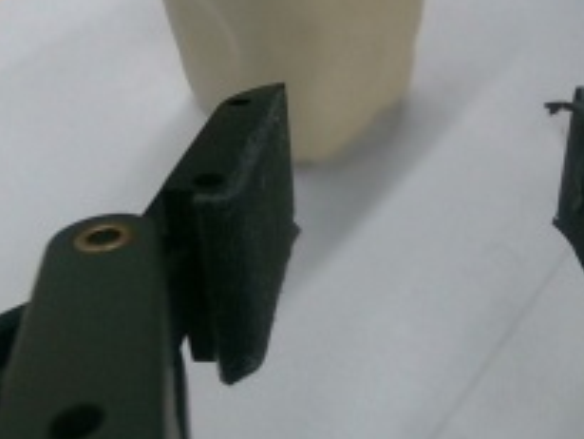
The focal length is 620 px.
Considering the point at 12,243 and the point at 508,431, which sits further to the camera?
the point at 12,243

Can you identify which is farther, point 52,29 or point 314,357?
point 52,29

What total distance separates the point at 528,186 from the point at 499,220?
0.023m

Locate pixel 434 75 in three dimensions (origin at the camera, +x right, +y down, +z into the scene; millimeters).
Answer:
(69, -69, 287)

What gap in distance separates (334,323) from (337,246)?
0.104 feet

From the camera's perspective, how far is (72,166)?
0.892 ft

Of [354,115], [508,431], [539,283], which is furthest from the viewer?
[354,115]

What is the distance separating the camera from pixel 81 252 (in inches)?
3.19

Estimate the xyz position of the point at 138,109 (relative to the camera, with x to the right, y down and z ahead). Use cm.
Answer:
(-6.7, -4.9, 28.8)

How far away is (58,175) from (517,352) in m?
0.195

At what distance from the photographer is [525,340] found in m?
0.215

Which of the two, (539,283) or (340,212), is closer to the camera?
(539,283)

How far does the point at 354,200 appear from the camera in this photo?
9.92 inches

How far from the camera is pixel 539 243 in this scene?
23.5cm

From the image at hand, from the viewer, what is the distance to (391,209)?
0.249 meters

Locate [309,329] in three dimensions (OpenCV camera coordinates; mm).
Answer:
(7, 39, 224)

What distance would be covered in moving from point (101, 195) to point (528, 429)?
18.5 cm

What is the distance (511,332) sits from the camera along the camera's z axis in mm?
217

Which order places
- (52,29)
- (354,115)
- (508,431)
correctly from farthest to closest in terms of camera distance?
(52,29) → (354,115) → (508,431)

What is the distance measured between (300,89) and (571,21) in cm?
17.7

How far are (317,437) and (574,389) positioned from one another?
0.089 meters

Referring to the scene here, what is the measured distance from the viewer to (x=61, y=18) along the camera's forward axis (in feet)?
1.064

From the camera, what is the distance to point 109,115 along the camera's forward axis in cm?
28.7
